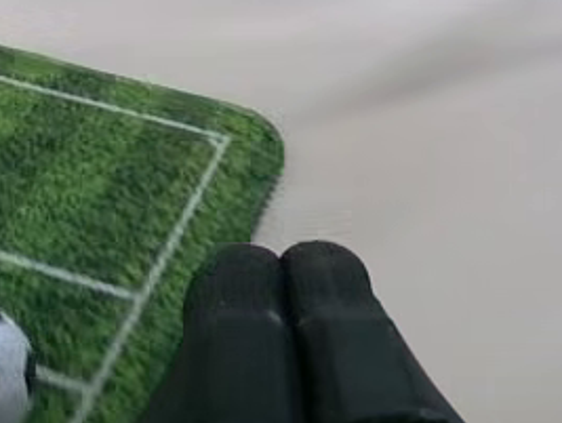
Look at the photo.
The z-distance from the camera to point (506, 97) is 0.205 m.
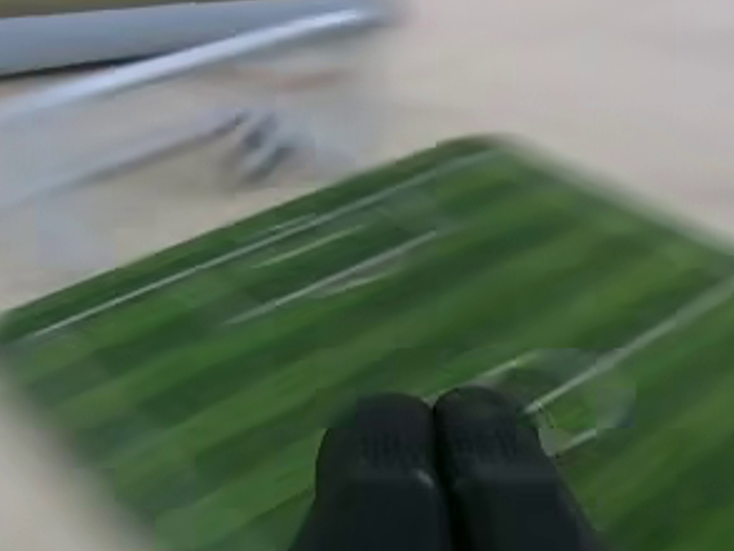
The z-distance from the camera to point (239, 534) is 0.197 m.
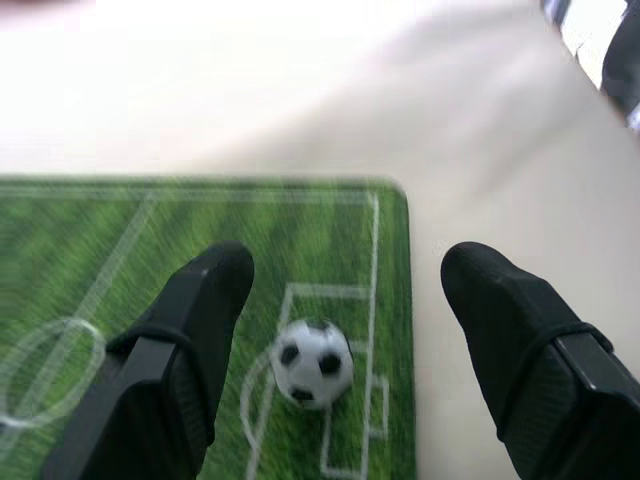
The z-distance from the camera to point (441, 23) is 0.313 m.
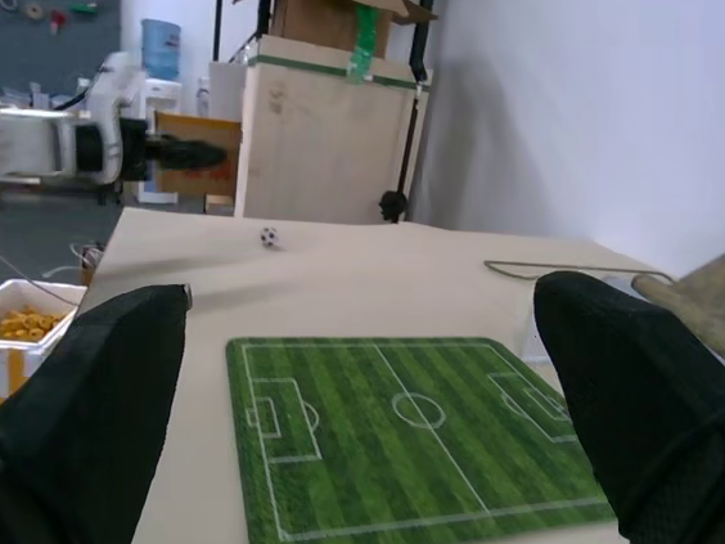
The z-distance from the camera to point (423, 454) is 0.285 m.
